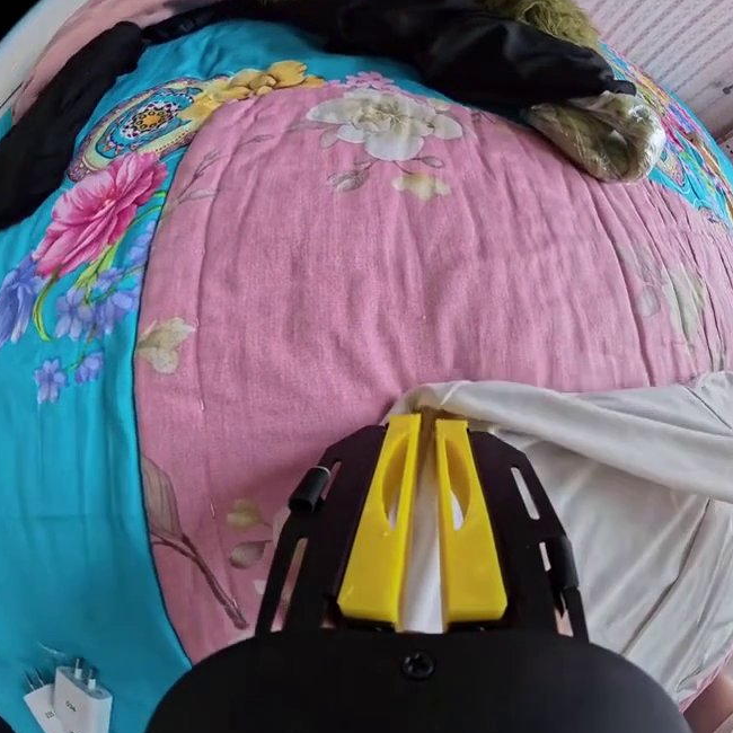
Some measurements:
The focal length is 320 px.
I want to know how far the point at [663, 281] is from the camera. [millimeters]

Approximately 279 mm.

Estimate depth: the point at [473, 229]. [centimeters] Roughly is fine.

It's 24 cm away.

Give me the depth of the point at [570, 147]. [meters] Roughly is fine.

The camera is 0.29 m from the point at [570, 147].

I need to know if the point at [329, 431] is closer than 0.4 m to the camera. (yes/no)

yes

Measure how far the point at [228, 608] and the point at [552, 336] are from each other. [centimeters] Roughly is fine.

Roughly 30 cm.

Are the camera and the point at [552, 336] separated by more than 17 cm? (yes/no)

yes

